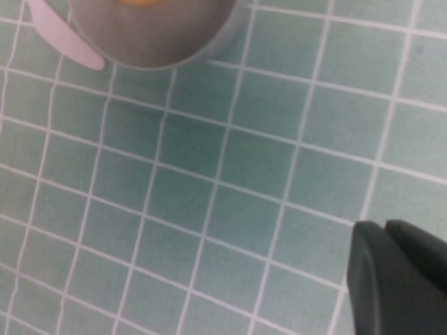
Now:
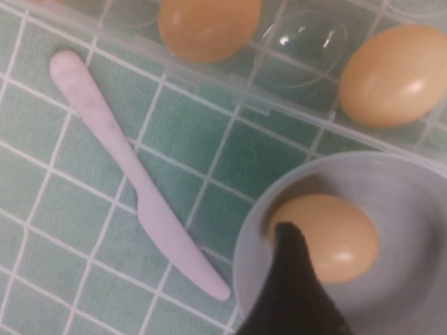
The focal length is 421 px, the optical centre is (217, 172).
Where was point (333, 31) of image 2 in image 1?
out of view
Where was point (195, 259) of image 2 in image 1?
[77, 44]
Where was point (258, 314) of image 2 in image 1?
on the gripper
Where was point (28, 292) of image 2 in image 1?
out of view
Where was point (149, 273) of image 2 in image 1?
[49, 68]
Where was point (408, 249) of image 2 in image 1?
out of view
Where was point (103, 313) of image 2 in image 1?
[22, 113]
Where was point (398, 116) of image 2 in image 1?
out of view
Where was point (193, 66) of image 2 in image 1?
out of view
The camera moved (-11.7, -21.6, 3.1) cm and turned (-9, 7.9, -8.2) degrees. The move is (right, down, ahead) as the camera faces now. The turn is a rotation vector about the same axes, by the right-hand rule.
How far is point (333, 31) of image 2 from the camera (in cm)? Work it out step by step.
Match in image 1: out of view, so can't triangulate
Depth ≈ 22.2 cm
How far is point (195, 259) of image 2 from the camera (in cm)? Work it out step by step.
Match in image 1: (77, 44)
Lens distortion: small
Without the rotation = (77, 44) rotated by (9, -7.9, 8.2) degrees = (24, -69)
Disparity in y = -69 - 259 = -328 px
Pixels from centre = -69 - 172 = -241 px
Depth = (focal length · move down - pixels from centre · move ahead) / disparity = (421 · (-21.6) - (-241) · 3.1) / (-328) = (-9093.6 - (-747.1)) / (-328) = -8346.5 / (-328) = 25.4 cm
